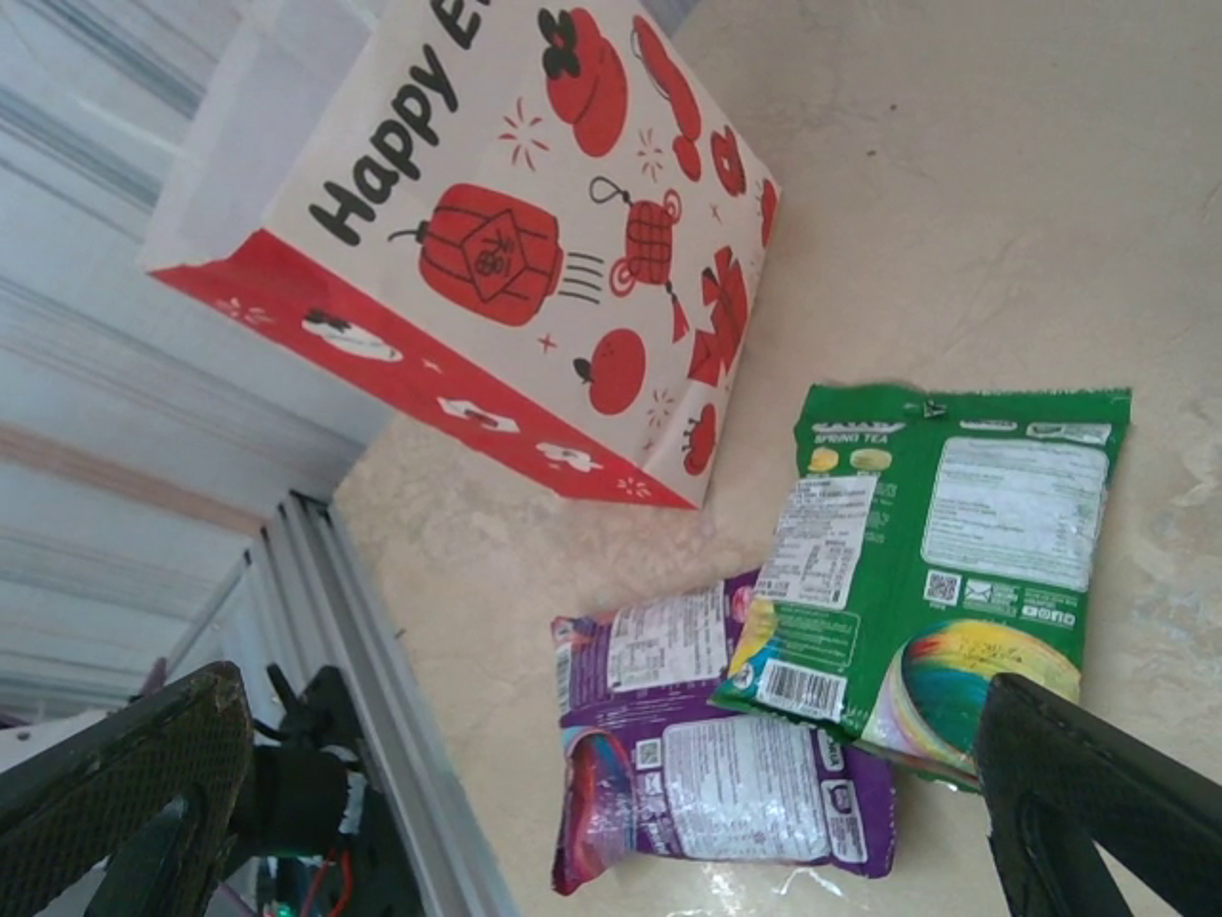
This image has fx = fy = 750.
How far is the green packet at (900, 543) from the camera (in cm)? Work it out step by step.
Real size ≈ 12.1 cm
Opposite edges: (787, 508), (1085, 600)
Size in pixels = √((1085 - 787)² + (600 - 508)²) = 312 px
Depth = focal length × real size / size in pixels = 750 × 12.1 / 312 = 29.1 cm
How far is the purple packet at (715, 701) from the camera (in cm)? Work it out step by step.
Real size ≈ 11.4 cm
Opposite edges: (709, 589), (724, 860)
Size in pixels = √((724 - 709)² + (860 - 589)²) = 271 px
Depth = focal length × real size / size in pixels = 750 × 11.4 / 271 = 31.5 cm
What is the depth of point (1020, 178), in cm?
36.4
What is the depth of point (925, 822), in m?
0.286
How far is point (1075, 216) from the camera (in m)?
0.340
